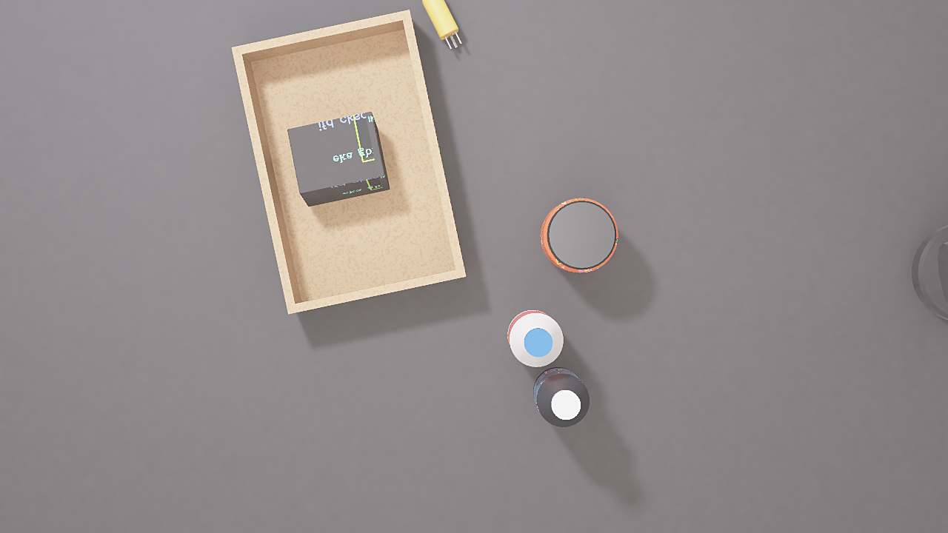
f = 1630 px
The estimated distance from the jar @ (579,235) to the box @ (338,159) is 0.28 m.
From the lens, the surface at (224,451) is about 1.87 m away.
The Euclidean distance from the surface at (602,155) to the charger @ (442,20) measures 0.24 m.
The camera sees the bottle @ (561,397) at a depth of 1.70 m.
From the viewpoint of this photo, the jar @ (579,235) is 1.76 m away.
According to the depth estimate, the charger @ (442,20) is 1.83 m from the camera.
